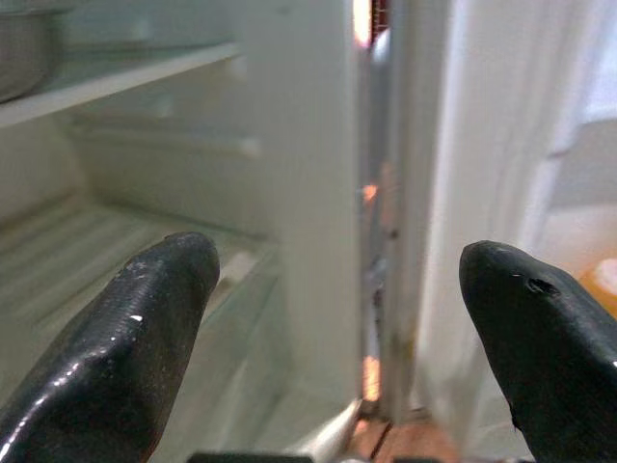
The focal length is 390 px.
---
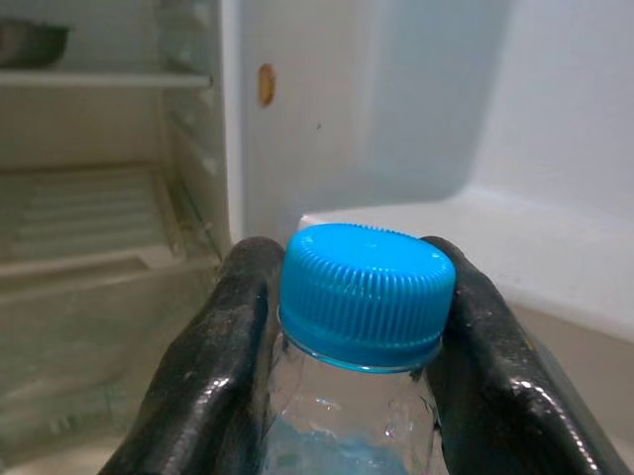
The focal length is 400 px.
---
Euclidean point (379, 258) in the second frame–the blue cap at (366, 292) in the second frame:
0.8 cm.
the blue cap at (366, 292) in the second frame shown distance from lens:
6.0 cm.
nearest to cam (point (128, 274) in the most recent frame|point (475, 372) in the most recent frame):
Point (475, 372) in the most recent frame.
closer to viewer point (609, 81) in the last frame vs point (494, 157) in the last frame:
Point (609, 81) in the last frame.
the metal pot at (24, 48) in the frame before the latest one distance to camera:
15.2 cm.
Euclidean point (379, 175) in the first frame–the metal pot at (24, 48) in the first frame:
23.3 cm.
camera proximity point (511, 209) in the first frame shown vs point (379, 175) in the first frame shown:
Point (511, 209) in the first frame shown.
